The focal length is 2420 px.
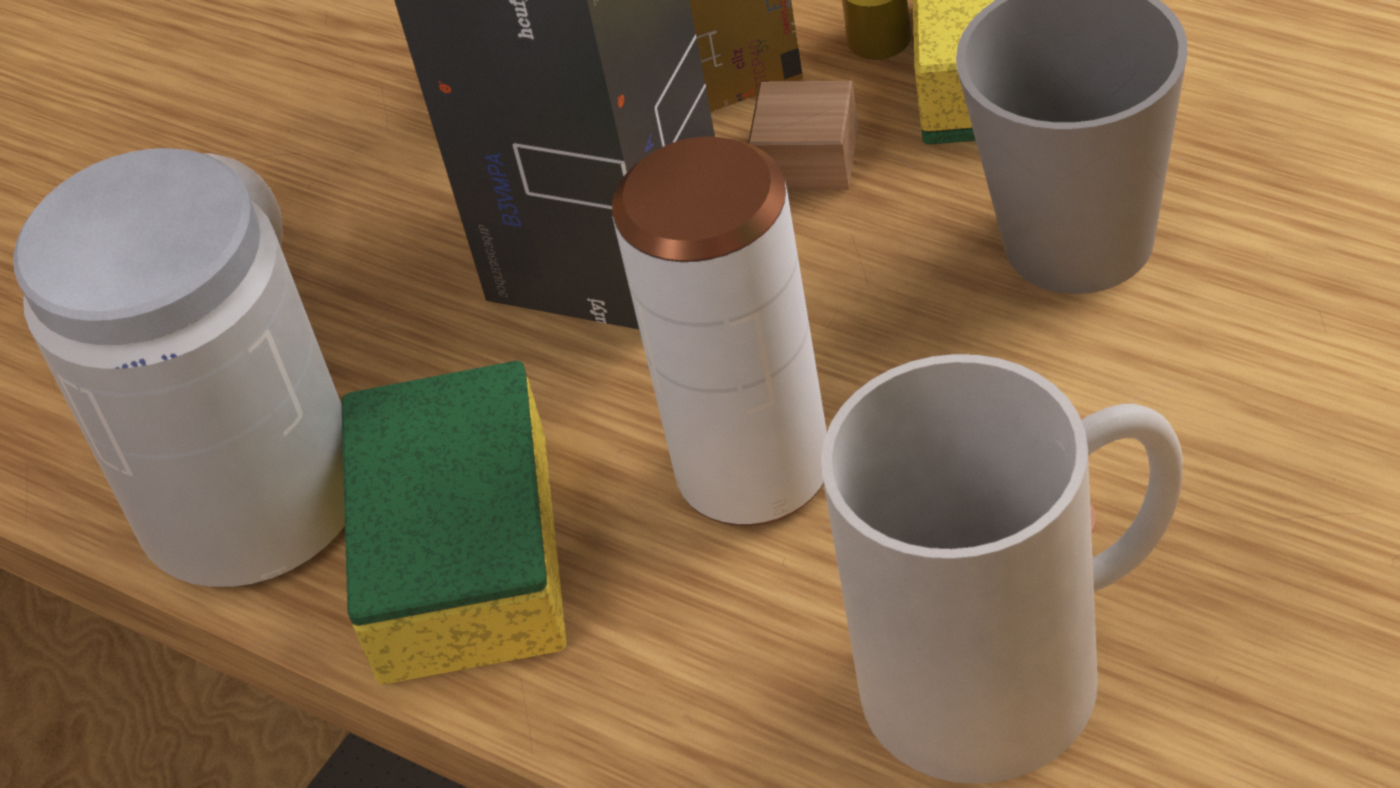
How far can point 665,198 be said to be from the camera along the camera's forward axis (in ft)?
2.38

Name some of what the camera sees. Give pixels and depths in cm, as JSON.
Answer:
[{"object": "jar", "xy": [187, 363], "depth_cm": 74.0}, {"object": "sponge", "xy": [449, 524], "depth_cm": 77.8}]

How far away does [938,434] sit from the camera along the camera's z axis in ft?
2.36

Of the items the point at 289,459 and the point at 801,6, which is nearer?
the point at 289,459

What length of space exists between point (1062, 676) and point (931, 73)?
10.81 inches

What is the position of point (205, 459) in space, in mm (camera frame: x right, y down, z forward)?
(-157, 21, 770)

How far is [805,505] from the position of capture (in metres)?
0.81

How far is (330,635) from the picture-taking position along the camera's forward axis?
805 millimetres

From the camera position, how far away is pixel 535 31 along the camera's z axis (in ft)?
2.56

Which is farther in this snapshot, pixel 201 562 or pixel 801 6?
pixel 801 6

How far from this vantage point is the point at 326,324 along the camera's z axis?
2.965ft

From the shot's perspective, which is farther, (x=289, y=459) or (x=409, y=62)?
(x=409, y=62)

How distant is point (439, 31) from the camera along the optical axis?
0.80m

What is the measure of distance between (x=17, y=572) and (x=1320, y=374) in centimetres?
46.6

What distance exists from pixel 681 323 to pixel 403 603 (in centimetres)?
12.6

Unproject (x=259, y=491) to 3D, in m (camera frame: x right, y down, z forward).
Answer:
(-0.143, 0.032, 0.789)

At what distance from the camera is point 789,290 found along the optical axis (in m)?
0.74

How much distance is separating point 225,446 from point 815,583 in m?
0.20
